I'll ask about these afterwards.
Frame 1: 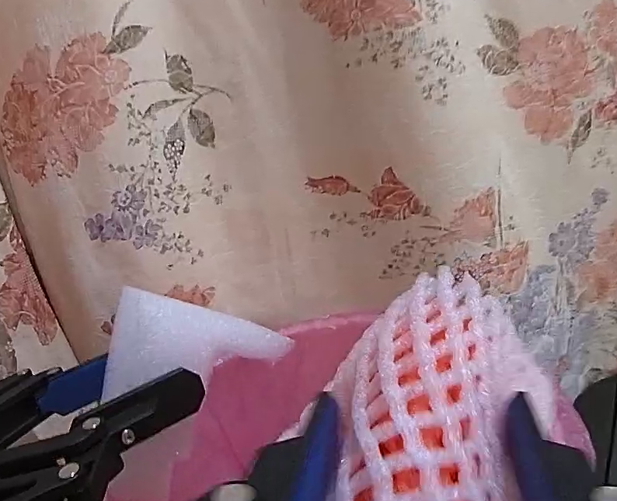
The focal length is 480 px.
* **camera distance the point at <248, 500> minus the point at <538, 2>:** -0.268 m
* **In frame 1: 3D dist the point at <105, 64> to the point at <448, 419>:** 0.300 m
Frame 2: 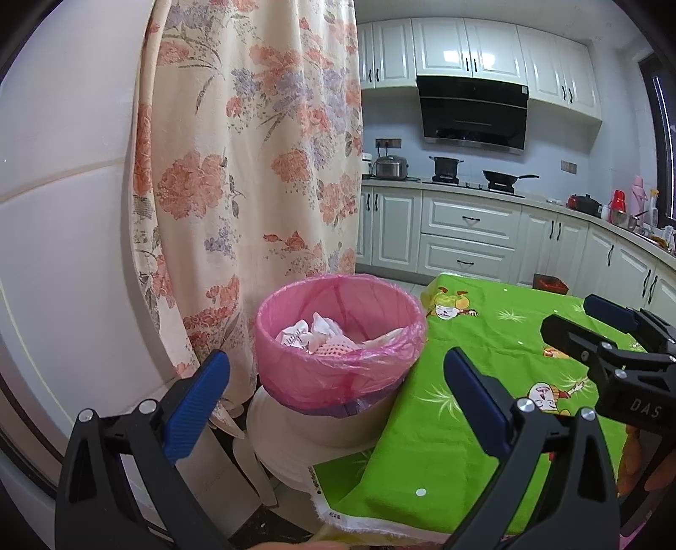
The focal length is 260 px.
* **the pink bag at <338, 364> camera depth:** 0.266 m
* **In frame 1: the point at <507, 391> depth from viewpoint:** 0.112 m
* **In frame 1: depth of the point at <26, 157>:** 0.296 m
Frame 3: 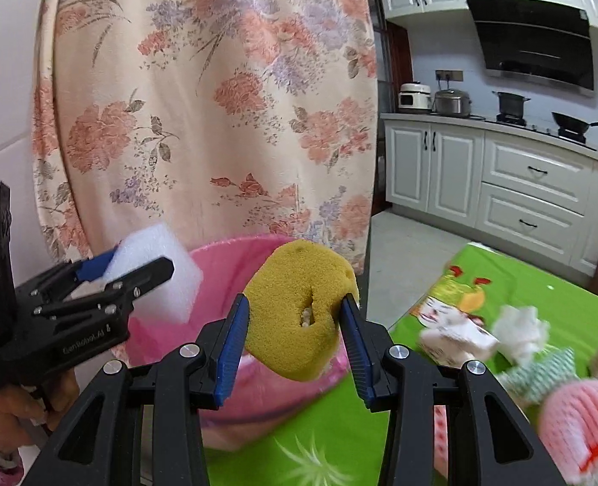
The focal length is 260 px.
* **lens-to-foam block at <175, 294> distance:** 0.186 m
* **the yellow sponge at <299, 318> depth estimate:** 0.119 m
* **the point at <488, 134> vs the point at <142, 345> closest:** the point at <142, 345>
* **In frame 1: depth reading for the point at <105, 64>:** 0.286 m
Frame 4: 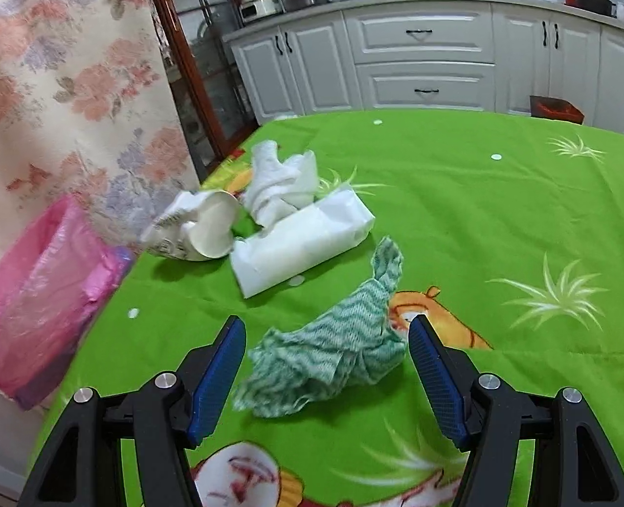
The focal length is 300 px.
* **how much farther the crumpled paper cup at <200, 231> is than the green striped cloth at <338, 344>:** 0.089 m
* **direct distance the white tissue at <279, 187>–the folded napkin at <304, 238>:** 0.045 m
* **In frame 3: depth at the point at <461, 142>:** 1.318 m
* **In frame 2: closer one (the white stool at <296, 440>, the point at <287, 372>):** the point at <287, 372>
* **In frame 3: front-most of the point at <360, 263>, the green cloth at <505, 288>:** the green cloth at <505, 288>
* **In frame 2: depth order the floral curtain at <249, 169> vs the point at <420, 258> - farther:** the point at <420, 258>
